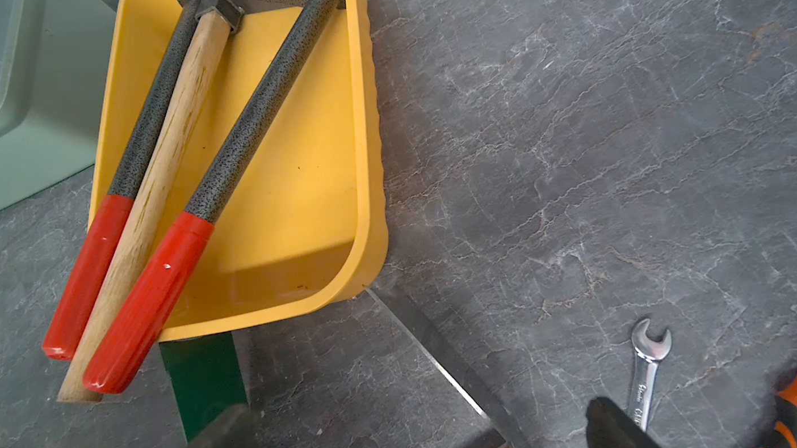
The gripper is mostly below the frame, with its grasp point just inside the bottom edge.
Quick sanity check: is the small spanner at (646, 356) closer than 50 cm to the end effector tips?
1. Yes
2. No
1
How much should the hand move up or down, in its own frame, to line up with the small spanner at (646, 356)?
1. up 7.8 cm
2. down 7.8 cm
2
